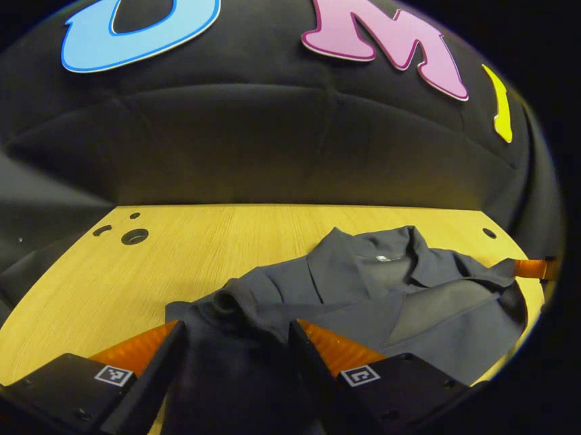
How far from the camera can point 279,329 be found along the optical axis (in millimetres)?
171

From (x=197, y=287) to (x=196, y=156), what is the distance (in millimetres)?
247

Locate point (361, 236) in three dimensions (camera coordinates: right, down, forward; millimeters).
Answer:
(119, 34, 345)

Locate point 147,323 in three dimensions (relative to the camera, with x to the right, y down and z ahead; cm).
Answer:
(-14.3, 12.8, 16.3)

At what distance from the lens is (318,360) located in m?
0.087

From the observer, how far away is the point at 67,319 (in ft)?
0.396

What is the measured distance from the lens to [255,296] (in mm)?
213

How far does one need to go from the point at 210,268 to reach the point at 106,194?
0.346 meters

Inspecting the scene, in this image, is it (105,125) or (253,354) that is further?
(105,125)

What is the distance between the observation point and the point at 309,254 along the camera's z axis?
11.92 inches

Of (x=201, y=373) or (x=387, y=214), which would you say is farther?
(x=387, y=214)

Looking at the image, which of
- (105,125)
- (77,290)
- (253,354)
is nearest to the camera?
(253,354)

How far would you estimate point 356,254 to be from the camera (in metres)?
0.290

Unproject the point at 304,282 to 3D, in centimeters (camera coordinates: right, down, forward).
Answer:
(1.9, 8.8, 25.5)

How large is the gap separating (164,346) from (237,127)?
1.080 ft

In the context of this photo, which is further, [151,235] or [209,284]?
[151,235]

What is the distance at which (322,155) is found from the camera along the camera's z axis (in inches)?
14.32

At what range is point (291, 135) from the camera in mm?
328

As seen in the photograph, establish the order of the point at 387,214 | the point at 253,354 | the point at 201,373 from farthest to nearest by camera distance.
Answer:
the point at 387,214 → the point at 253,354 → the point at 201,373

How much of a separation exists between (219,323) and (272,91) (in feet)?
1.109

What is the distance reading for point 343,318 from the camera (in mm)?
191

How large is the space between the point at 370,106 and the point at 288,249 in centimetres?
29.6

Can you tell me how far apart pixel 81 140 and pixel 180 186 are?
242 mm
